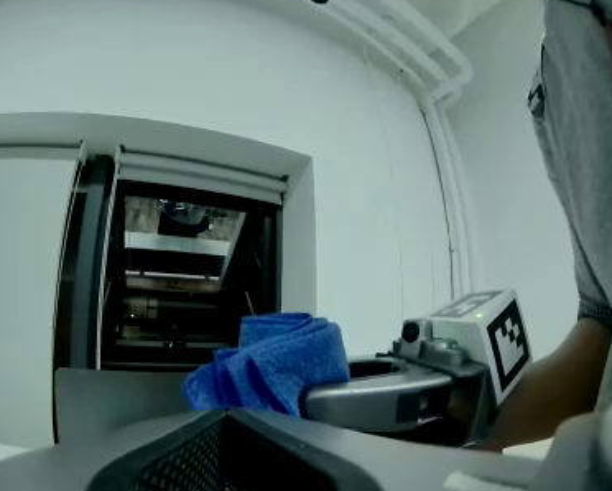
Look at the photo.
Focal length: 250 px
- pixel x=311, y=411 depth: 138 millimeters
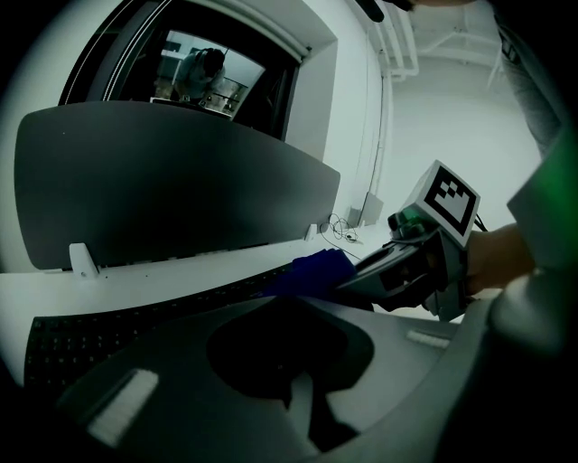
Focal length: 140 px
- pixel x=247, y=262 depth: 267 millimeters
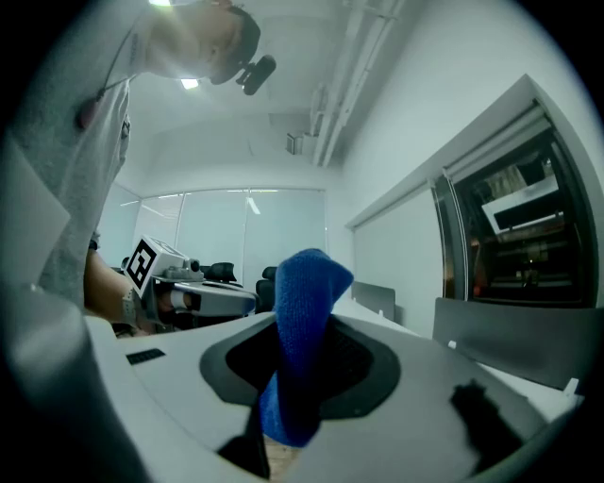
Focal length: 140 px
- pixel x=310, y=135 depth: 1782 millimeters
